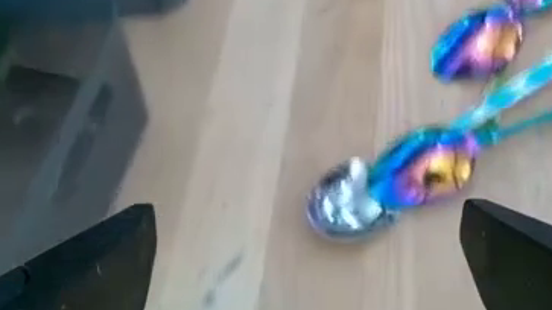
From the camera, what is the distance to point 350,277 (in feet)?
0.770

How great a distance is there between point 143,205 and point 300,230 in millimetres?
149

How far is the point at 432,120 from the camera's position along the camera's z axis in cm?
26.5

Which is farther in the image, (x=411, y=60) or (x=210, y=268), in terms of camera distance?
(x=411, y=60)

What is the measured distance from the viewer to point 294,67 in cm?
28.4

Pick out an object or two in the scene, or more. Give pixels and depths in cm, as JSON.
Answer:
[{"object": "spoons", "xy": [437, 157], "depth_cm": 23.6}]

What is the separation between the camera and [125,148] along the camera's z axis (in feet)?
0.835

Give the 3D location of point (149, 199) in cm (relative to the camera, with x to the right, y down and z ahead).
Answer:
(-6.6, 2.3, 25.7)

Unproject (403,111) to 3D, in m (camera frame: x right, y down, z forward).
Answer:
(0.069, -0.024, 0.268)

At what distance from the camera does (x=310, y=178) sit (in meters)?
0.256

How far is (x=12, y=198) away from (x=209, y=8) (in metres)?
0.160

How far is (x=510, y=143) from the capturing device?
257 mm

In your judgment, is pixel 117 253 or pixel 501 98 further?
pixel 501 98

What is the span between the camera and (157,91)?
284 mm

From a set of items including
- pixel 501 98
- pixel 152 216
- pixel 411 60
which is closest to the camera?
pixel 152 216

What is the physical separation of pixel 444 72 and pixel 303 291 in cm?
14.2

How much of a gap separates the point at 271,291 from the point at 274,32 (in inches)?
5.95

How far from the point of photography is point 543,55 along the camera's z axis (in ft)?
0.913
